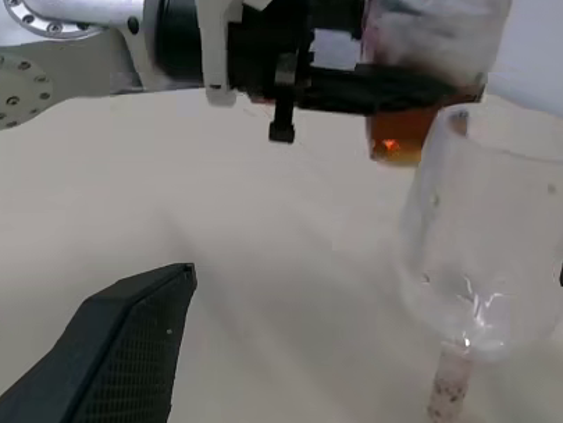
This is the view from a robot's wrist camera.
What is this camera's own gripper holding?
Nothing clearly visible in its grip

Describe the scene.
A robot arm with a black gripper holds a clear container of reddish-brown liquid near the top of the view. A clear, empty-looking glass with a stem stands at the right on a pale surface. A black, textured gripper finger shows at the lower left.

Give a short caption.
Robot arm holding a drink near a glass

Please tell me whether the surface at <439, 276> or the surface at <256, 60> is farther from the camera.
surface at <256, 60>

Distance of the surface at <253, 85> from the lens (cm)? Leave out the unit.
27.4

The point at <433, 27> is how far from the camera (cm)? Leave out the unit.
25.1

